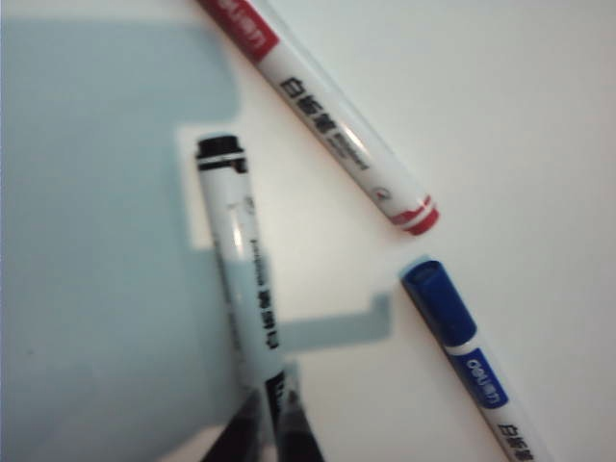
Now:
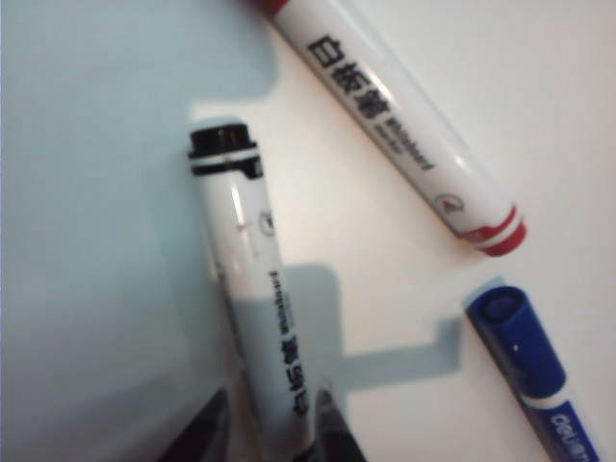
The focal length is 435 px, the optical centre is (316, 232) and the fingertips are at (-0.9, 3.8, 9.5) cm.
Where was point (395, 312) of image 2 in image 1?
[346, 280]
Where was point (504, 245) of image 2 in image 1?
[422, 225]
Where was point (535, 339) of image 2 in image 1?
[449, 297]
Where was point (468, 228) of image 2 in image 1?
[395, 213]
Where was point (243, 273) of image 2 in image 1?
[231, 239]
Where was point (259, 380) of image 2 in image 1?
[241, 319]
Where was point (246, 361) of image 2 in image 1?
[232, 306]
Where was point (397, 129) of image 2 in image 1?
[342, 140]
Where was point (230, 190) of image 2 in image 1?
[224, 180]
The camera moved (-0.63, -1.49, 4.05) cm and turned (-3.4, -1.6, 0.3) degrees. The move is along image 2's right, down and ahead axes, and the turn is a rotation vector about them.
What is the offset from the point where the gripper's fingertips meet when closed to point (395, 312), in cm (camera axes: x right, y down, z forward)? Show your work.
Same point in image 1: (346, 280)
Lens distortion: small
Corrected for the turn = (346, 280) rotated by (3.4, 1.6, -0.3) degrees = (358, 254)
Parallax in y = 254 − 312 = -58 px
Pixels from centre = 254 − 232 = 22 px
Depth = (focal length × move down − pixels from centre × move ahead) / parallax = (435 × (-1.49) − 22 × 4.05) / (-58) = (-648.15 − 89.1) / (-58) = -737.25 / (-58) = 12.7 cm
Right of the camera = (x − centre x) × depth / focal length = (395 − 316) × 12.7 / 435 = 2.3 cm
Down from the camera = (y − centre y) × depth / focal length = (312 − 232) × 12.7 / 435 = 2.3 cm
Offset = (right, down, depth) − fingertips = (2.3, 2.3, 12.7) − (-0.9, 3.8, 9.5) = (3.2, -1.5, 3.2) cm
Between the fingers? no
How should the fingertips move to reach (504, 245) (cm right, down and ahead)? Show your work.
Same point in image 1: (422, 225)
Lens distortion: small
Corrected for the turn = (422, 225) rotated by (3.4, 1.6, -0.3) degrees = (435, 198)
Parallax in x = 435 − 504 = -69 px
Pixels from centre = 435 − 316 = 119 px
Depth = (focal length × move right − pixels from centre × move ahead) / parallax = (435 × (-0.63) − 119 × 4.05) / (-69) = (-274.05 − 481.95) / (-69) = -756 / (-69) = 11.0 cm
Right of the camera = (x − centre x) × depth / focal length = (504 − 316) × 11.0 / 435 = 4.8 cm
Down from the camera = (y − centre y) × depth / focal length = (245 − 232) × 11.0 / 435 = 0.3 cm
Offset = (right, down, depth) − fingertips = (4.8, 0.3, 11.0) − (-0.9, 3.8, 9.5) = (5.7, -3.5, 1.5) cm
Between the fingers? no
